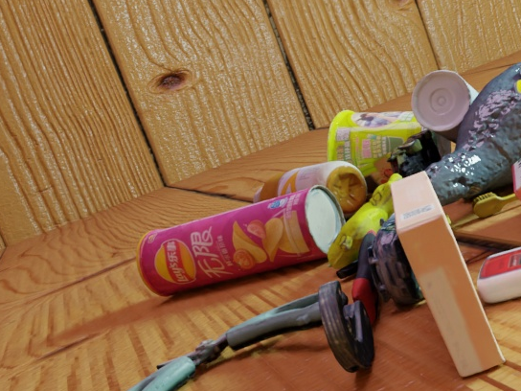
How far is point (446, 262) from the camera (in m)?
0.492
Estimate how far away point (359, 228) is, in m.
0.746
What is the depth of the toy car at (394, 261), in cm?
62.9
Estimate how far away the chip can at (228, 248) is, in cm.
86.8
